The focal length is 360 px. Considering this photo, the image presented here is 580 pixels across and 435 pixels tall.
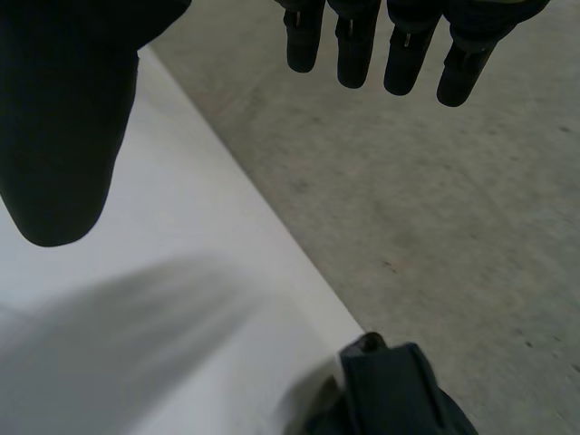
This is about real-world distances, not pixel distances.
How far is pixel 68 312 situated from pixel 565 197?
2.121 ft

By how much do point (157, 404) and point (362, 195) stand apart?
480 millimetres

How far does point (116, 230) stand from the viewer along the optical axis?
30.0 centimetres

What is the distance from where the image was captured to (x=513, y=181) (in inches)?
21.84

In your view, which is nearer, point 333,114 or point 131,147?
point 131,147

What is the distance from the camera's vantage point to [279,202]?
674 millimetres

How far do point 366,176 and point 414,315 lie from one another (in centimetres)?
25.6

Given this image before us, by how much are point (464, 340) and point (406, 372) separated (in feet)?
1.43

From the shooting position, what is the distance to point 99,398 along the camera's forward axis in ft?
0.66

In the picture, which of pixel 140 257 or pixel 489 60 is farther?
pixel 489 60

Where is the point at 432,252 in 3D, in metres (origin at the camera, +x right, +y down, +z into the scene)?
(0.245, 0.064, 0.599)

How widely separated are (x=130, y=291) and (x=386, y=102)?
1.654 ft

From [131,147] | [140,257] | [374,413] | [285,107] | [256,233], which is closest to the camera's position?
[374,413]

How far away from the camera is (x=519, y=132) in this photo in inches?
21.52

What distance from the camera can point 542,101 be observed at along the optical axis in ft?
1.75

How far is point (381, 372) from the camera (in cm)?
23.8

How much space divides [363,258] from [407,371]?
406mm

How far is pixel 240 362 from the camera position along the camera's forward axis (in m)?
0.32

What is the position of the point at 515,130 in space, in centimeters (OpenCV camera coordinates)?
(35.4, -13.0, 54.8)

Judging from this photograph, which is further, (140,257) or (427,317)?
(427,317)

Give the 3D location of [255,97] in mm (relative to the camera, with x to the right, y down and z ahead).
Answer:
(-60, -220, 671)

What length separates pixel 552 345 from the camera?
55.7cm

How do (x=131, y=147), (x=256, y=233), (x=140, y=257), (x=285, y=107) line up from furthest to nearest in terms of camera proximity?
(x=285, y=107), (x=256, y=233), (x=131, y=147), (x=140, y=257)
